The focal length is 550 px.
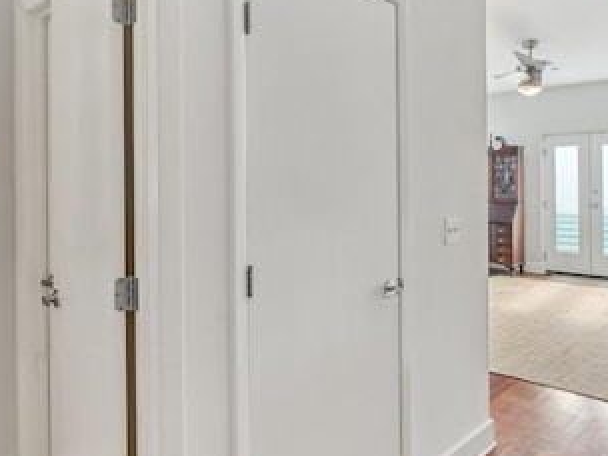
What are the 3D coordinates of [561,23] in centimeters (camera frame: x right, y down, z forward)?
(227, -181, 462)

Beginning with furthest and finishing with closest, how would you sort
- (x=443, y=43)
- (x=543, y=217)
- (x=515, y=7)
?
(x=543, y=217) → (x=515, y=7) → (x=443, y=43)

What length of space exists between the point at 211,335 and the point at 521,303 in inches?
203

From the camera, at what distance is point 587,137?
7468 millimetres

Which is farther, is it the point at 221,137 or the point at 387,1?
the point at 387,1

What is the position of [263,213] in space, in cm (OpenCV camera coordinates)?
(-12, -5, 171)

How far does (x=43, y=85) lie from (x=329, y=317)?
1455 mm

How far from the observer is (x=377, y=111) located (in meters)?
2.11

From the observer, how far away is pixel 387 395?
2.24 metres

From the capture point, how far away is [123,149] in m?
1.54

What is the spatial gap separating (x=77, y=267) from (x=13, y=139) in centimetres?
105

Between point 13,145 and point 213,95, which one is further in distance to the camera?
point 13,145

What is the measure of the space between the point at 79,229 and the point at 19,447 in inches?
52.9

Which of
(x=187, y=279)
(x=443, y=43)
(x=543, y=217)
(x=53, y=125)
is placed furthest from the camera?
(x=543, y=217)

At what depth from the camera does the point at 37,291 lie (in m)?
2.37

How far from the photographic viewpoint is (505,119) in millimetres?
8268

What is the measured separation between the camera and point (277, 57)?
1.71 metres

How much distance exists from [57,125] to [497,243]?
713 cm

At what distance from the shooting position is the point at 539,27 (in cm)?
475

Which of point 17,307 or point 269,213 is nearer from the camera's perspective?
point 269,213

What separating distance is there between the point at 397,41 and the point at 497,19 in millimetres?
2912

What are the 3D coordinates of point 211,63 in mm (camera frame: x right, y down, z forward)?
(-262, -471, 1533)

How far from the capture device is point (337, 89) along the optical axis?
6.32 feet
